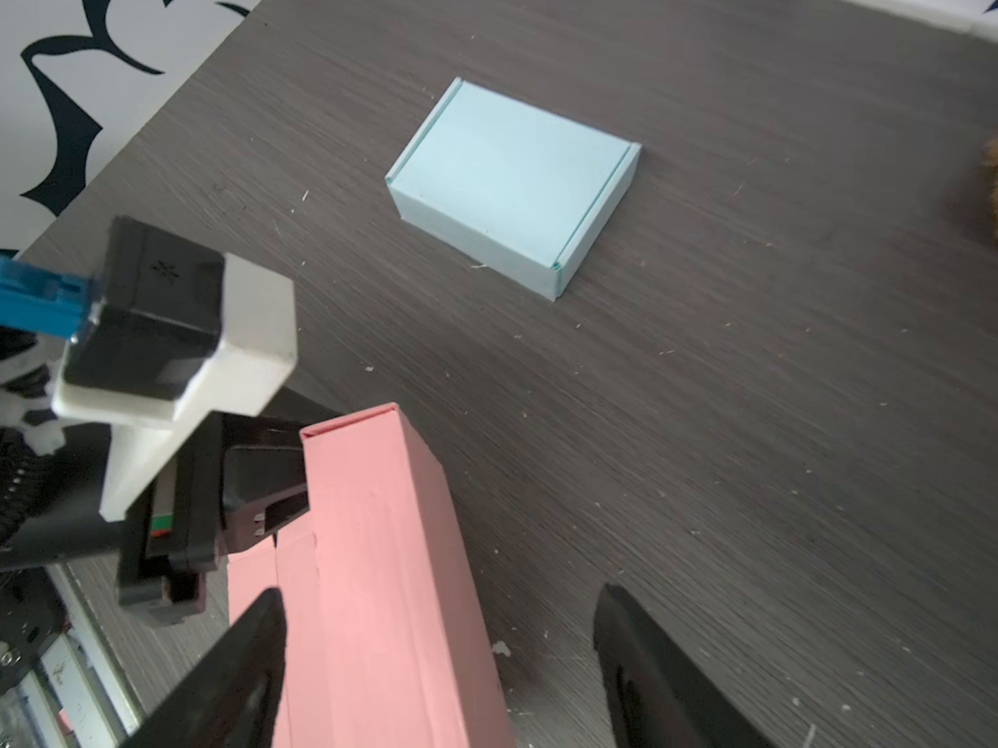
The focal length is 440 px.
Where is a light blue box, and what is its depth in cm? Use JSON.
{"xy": [514, 182], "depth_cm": 31.3}
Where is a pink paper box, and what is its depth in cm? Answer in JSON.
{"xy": [390, 677], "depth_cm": 14.2}
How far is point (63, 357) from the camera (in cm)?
10.5
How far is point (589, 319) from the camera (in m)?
0.31
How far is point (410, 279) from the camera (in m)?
0.36
